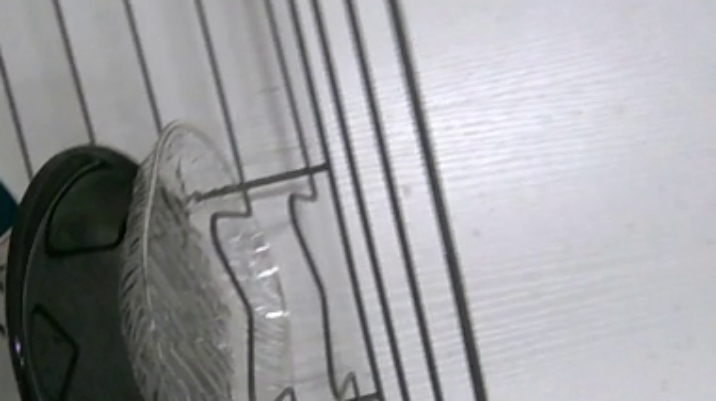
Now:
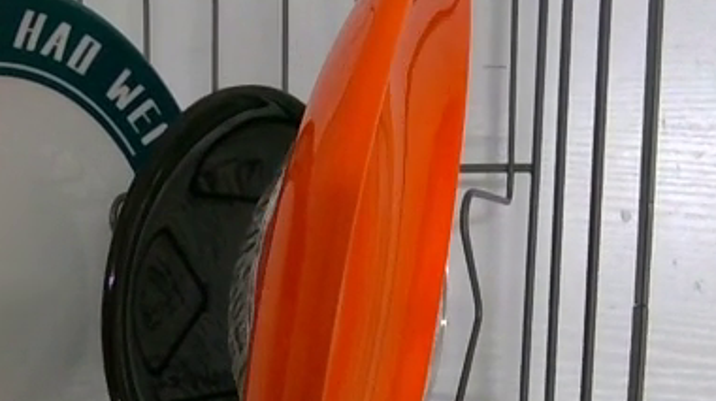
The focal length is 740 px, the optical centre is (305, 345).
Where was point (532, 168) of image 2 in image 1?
[327, 167]
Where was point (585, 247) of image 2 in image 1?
[383, 223]
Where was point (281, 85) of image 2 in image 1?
[85, 142]
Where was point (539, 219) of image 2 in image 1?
[344, 208]
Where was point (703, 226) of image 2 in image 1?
[467, 185]
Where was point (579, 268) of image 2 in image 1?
[383, 241]
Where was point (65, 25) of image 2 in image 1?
out of view
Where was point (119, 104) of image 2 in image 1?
out of view
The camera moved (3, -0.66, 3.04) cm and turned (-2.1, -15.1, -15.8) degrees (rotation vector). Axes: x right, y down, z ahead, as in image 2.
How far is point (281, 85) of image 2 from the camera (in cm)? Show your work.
Same point in image 1: (85, 142)
Lens distortion: small
With the camera's turn undone = (85, 142) rotated by (2.1, 15.1, 15.8) degrees = (348, 95)
Shift in x = 348 − 281 = 67 px
Pixels from centre = 348 − 305 = 43 px
Depth = (focal length × move right − pixels from centre × move ahead) / shift = (740 × 3 − 43 × 3.04) / 67 = (2220 − 130.72) / 67 = 2089.28 / 67 = 31.2 cm
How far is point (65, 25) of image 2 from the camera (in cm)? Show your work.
Same point in image 1: out of view, so can't triangulate
Depth by eye ≈ 23.4 cm
